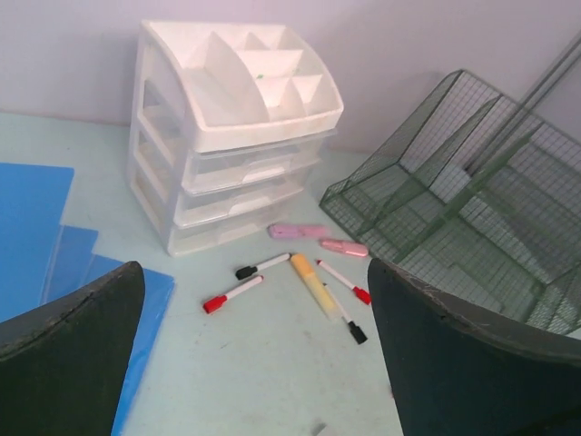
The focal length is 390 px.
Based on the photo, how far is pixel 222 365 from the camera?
18.78 inches

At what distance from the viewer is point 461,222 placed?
0.880 metres

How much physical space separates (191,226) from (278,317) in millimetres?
177

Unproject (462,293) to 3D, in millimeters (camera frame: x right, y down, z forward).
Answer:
(307, 136, 725)

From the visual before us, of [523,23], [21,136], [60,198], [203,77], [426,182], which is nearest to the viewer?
[60,198]

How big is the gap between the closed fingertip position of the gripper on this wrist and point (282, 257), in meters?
0.475

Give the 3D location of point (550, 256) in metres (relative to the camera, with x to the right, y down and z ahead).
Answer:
(0.522, 0.078, 0.826)

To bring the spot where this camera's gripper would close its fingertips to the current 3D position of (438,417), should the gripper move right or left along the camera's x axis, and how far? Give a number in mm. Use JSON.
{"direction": "right", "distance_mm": 49}

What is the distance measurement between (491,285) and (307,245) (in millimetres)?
375

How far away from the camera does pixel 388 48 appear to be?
0.743m

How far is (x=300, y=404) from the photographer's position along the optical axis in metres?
0.482

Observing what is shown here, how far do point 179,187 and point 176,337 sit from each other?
188 mm

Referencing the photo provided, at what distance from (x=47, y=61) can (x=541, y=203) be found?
3.123 feet

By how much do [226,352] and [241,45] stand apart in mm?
415

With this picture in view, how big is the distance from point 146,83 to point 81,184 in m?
0.214

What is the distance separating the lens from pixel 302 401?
485 mm

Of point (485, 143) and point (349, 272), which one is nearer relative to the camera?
point (349, 272)

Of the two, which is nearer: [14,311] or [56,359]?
[56,359]

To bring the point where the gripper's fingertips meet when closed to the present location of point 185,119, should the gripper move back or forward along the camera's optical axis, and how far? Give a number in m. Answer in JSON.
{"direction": "forward", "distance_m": 0.266}

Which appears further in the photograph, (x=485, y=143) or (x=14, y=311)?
(x=485, y=143)

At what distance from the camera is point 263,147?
482 millimetres

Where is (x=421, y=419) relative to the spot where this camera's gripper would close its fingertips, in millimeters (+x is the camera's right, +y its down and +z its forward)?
(48, 34, -46)

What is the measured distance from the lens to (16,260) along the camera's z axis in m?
0.369

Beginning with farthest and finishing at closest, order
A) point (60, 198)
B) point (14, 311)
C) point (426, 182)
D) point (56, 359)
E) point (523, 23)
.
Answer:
point (426, 182) → point (523, 23) → point (60, 198) → point (14, 311) → point (56, 359)

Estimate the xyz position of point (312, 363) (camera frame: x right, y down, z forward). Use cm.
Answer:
(2.9, 19.5, 52.6)

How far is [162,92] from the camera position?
1.454 ft

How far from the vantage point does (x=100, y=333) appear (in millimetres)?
104
